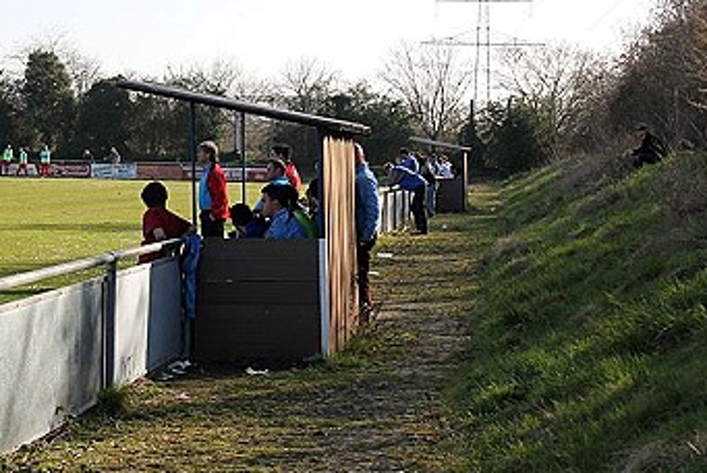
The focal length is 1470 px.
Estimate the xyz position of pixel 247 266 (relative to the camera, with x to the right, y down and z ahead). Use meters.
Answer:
(-0.89, 0.25, 12.32)

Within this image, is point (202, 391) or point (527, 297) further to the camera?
point (527, 297)

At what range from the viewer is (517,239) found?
74.6 ft

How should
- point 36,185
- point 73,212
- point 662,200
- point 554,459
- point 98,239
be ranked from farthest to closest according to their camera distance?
point 36,185
point 73,212
point 98,239
point 662,200
point 554,459

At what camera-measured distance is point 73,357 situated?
30.6 ft

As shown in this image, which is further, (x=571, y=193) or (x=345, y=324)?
(x=571, y=193)

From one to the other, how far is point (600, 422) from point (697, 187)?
6.52 meters

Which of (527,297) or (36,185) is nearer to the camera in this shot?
(527,297)

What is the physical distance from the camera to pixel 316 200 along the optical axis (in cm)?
1375

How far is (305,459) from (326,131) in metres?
5.02

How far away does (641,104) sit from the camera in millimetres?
31842

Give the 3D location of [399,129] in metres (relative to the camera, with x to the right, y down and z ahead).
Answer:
(2.19, -5.15, 70.94)

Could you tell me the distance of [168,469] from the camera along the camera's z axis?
8253mm

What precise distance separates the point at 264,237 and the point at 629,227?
16.1 ft

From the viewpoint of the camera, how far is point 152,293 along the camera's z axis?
11.3 metres

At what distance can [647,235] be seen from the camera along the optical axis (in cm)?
1402

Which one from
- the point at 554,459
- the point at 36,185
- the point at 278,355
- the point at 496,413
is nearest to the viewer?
the point at 554,459

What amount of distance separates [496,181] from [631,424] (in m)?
62.3

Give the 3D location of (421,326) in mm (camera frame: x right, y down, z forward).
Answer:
(696, 921, 15108)

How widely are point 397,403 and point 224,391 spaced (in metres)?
1.33

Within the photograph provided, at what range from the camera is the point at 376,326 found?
15.1 m

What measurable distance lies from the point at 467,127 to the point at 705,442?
72446 millimetres

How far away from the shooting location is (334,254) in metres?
13.0
